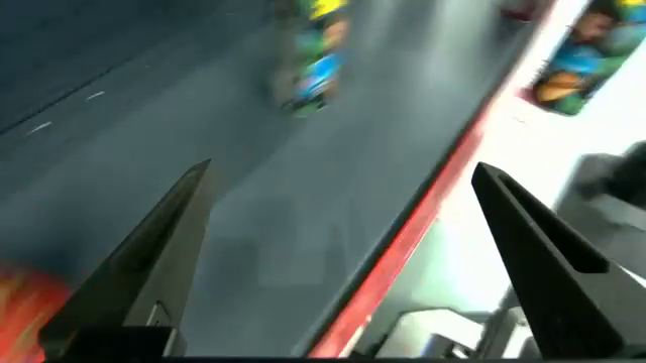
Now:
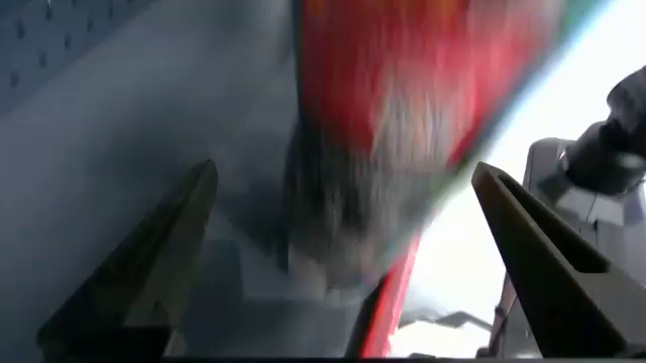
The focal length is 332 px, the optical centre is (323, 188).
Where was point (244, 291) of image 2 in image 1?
[346, 182]
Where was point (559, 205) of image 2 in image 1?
[590, 203]
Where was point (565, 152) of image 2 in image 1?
[604, 166]
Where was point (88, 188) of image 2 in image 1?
[260, 112]
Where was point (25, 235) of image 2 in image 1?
[228, 130]
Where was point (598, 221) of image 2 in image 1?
[619, 225]
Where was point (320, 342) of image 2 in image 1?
[386, 215]
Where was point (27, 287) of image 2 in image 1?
[231, 156]
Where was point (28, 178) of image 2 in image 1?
[228, 101]
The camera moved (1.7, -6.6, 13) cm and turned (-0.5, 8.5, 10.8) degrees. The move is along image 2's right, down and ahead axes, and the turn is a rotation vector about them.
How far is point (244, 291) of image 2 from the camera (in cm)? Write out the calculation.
In image 1: (346, 182)
Lens distortion: small
Without the rotation = (346, 182) rotated by (0.5, -8.5, -10.8) degrees = (295, 180)
Shift in y = 180 - 291 = -111 px
Pixels from centre = 180 - 188 = -8 px
Depth = (focal length * move down - pixels from centre * move ahead) / shift = (332 * (-6.6) - (-8) * 13) / (-111) = (-2191.2 - (-104)) / (-111) = -2087.2 / (-111) = 18.8 cm
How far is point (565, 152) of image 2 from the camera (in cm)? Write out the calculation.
In image 1: (604, 166)
Lens distortion: small
Without the rotation = (604, 166) rotated by (0.5, -8.5, -10.8) degrees = (521, 123)
Shift in x = 521 - 565 = -44 px
Pixels from centre = 521 - 323 = 198 px
Depth = (focal length * move right - pixels from centre * move ahead) / shift = (332 * 1.7 - 198 * 13) / (-44) = (564.4 - 2574) / (-44) = -2009.6 / (-44) = 45.7 cm
